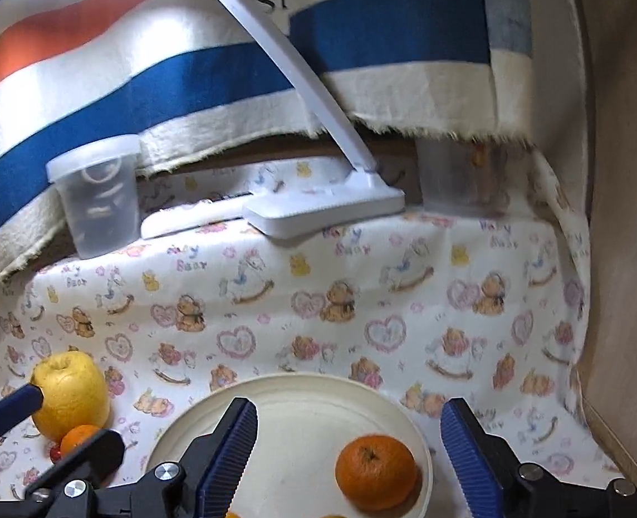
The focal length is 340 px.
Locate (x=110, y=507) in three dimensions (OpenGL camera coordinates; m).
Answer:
(-0.054, -0.057, -0.055)

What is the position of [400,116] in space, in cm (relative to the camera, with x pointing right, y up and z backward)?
(5.6, 10.5, -22.9)

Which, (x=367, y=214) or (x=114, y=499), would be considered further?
(x=367, y=214)

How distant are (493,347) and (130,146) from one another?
15.01 inches

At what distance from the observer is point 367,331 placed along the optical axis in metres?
0.287

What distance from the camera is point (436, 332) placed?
273 millimetres

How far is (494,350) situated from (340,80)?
0.257 meters

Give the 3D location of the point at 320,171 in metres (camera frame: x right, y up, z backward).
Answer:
(0.001, 0.095, -0.363)

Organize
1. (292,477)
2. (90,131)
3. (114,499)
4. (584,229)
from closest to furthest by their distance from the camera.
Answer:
(114,499)
(292,477)
(584,229)
(90,131)

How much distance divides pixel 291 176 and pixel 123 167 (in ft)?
0.580

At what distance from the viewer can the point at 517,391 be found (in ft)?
0.882

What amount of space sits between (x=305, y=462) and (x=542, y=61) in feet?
1.364

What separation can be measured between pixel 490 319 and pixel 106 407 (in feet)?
1.169

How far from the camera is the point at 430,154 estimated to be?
0.935ft

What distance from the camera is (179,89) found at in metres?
0.276

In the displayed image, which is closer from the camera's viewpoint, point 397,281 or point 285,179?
point 397,281

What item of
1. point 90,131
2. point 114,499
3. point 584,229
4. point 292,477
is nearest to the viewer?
point 114,499

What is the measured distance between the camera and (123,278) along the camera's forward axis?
0.273 meters

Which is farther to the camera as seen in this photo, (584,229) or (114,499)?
(584,229)

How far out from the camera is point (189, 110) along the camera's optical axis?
0.288m

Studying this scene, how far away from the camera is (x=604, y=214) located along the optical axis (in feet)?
0.722

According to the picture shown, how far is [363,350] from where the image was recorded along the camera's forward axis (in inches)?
11.42

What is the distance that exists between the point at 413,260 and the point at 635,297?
19.3 cm
